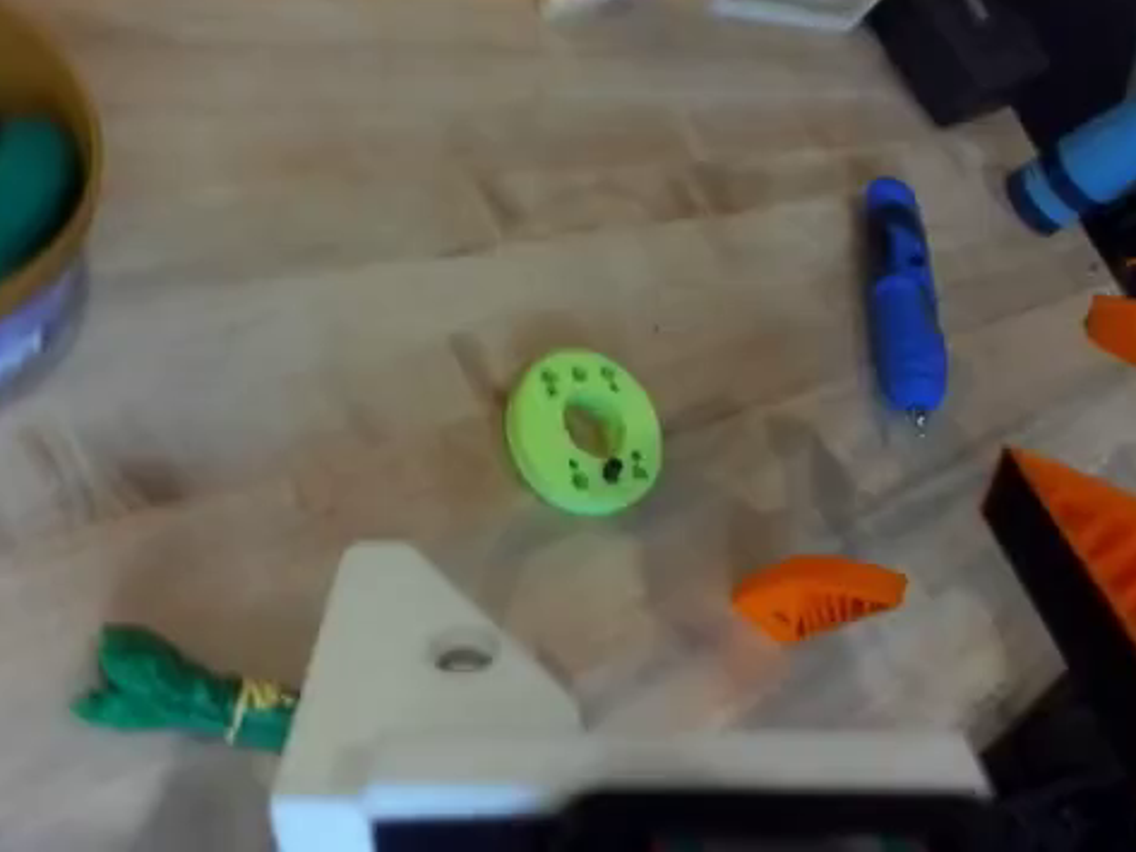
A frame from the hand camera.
Could you tell me whether the small orange wedge would fit into a gap 10 cm wide?

yes

I'm curious how wide the blue screwdriver is. A rough figure will do. Reply in plain English.

The blue screwdriver is approximately 5 cm in width.

distance from camera to the green vegetable? A rough figure will do. Reply in plain English.

The depth of the green vegetable is 31 cm.

From the camera's point of view, is the blue screwdriver or the small orange wedge farther away? Reply in plain English.

Checking the small orange wedge against the blue screwdriver, the farther from the camera turns out to be the blue screwdriver.

